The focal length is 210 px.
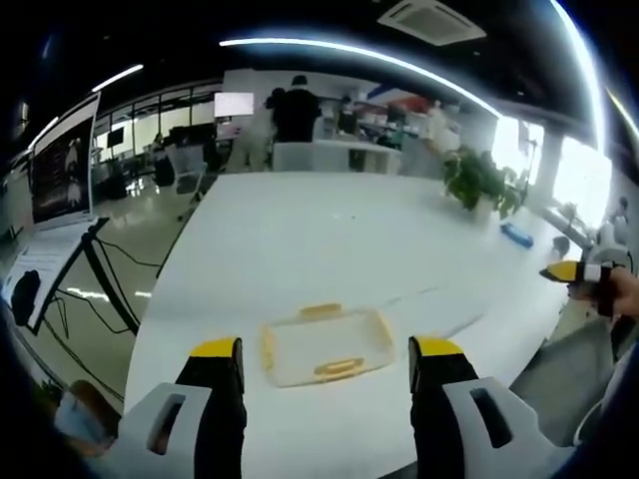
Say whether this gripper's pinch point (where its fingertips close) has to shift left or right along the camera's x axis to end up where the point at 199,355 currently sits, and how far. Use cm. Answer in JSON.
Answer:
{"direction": "left", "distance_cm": 5.6}

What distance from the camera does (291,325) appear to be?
30.8 cm

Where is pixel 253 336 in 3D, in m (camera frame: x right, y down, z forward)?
(-0.108, 0.142, 0.281)

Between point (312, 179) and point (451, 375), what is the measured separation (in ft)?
3.633

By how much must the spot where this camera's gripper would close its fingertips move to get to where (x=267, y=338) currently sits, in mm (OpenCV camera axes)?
(-83, 92, 156)

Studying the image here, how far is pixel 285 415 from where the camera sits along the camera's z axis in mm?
183

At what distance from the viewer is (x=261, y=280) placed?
39.2cm

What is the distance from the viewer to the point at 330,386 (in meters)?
0.223

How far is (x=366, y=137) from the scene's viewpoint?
4138mm

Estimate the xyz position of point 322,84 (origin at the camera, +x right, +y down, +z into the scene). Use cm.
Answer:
(-5.5, -335.8, 362.3)

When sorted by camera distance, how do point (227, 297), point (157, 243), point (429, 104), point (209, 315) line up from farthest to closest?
point (429, 104) > point (157, 243) > point (227, 297) > point (209, 315)

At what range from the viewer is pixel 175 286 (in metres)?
0.346

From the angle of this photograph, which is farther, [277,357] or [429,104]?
[429,104]

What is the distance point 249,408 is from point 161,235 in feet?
8.458

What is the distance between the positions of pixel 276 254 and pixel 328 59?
172.71 inches

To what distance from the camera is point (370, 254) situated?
1.631ft

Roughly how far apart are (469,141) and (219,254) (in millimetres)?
5700

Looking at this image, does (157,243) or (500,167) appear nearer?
(500,167)

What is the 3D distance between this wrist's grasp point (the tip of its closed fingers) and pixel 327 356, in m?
0.177

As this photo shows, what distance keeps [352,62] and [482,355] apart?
4652 mm

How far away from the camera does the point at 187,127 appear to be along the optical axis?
10.565ft

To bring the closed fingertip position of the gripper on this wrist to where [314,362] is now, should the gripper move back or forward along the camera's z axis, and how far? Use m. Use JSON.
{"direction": "forward", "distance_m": 0.130}

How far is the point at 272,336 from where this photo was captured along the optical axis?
0.285 metres

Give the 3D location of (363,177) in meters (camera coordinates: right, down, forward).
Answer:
(0.231, -0.389, 1.226)

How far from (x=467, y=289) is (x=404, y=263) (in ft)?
0.548

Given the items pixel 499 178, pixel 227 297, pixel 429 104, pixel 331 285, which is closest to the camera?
pixel 227 297

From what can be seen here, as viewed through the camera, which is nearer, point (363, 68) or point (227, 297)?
point (227, 297)
